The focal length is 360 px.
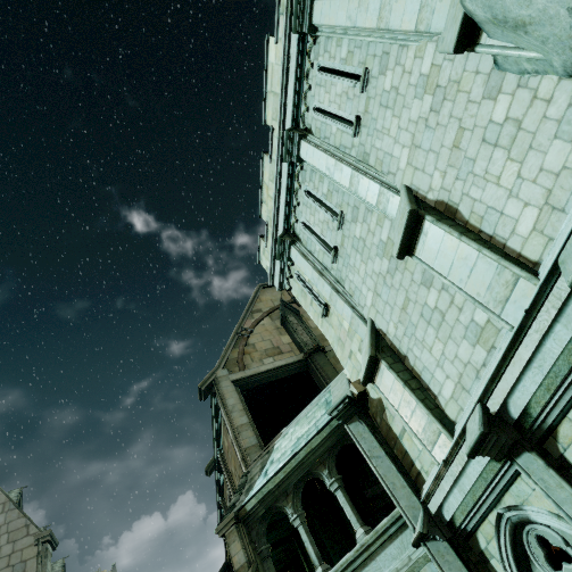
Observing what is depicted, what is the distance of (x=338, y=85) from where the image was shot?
28.3ft

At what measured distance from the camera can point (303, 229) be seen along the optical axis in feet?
38.5

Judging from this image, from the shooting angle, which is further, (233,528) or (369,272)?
(233,528)

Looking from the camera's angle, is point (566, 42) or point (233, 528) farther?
point (233, 528)

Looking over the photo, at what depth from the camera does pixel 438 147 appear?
602 centimetres

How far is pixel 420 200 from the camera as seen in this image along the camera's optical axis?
6474mm

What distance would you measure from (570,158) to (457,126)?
1.95 meters

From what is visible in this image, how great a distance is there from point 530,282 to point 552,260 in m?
0.42

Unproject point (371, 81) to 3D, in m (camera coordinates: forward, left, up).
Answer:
(7.54, -1.84, 4.38)

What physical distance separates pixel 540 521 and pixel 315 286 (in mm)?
7435

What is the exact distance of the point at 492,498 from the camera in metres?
6.03

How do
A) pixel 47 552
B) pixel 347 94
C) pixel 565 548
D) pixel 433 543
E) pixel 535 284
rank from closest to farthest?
pixel 535 284 → pixel 565 548 → pixel 433 543 → pixel 347 94 → pixel 47 552

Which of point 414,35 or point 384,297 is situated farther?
point 384,297

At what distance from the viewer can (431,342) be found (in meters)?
6.88

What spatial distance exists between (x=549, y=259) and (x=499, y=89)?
98.7 inches

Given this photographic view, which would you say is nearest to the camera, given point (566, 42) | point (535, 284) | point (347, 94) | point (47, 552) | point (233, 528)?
point (566, 42)

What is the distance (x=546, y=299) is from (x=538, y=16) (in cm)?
311

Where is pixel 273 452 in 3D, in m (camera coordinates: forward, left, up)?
(11.59, 0.33, -5.18)

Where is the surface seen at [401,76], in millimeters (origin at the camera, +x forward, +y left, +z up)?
(6631, -2212, 3966)

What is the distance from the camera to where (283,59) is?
1018cm

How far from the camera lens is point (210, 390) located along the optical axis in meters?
15.5

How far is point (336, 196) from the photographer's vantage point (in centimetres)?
962

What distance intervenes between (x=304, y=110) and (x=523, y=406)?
899 cm
